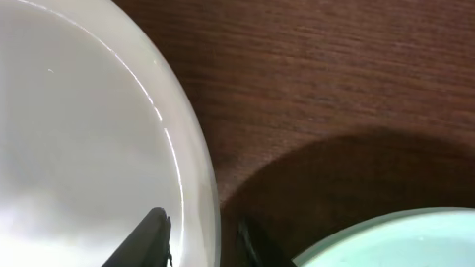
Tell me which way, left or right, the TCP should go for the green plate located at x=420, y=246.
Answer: right
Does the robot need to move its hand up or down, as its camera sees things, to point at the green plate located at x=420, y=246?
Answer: down
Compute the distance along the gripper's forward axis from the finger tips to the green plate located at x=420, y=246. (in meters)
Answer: 0.017
